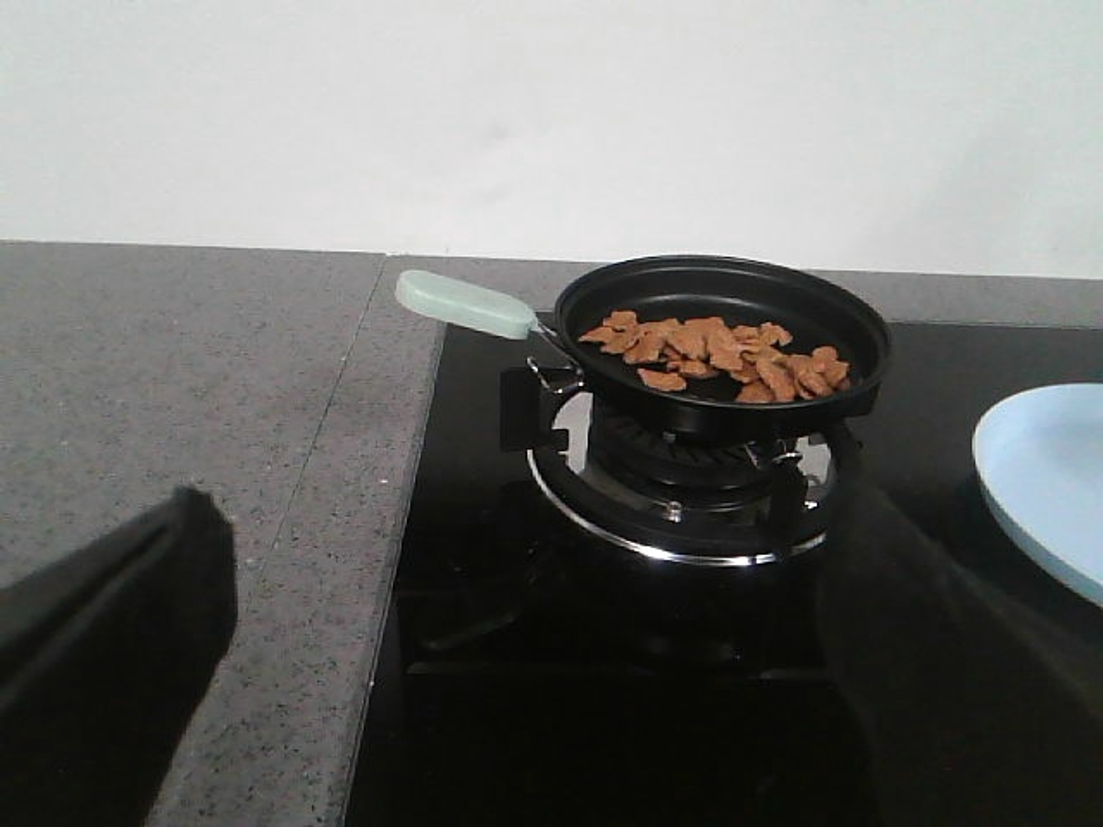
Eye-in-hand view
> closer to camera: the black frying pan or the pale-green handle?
The pale-green handle is nearer the lens.
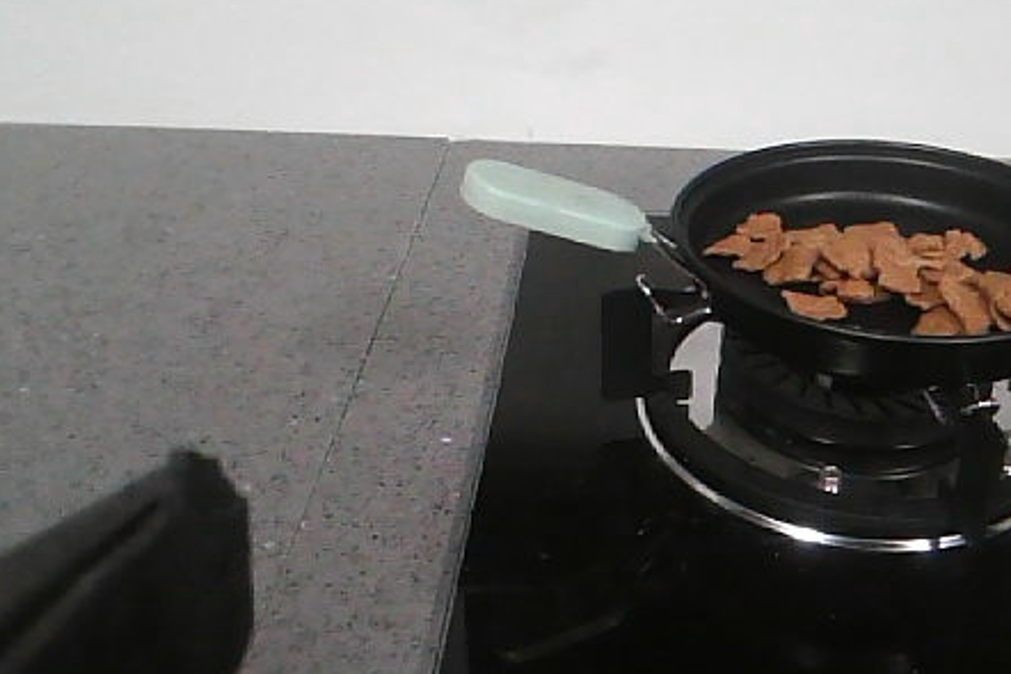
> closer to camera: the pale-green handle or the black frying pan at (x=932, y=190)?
The pale-green handle is nearer the lens.
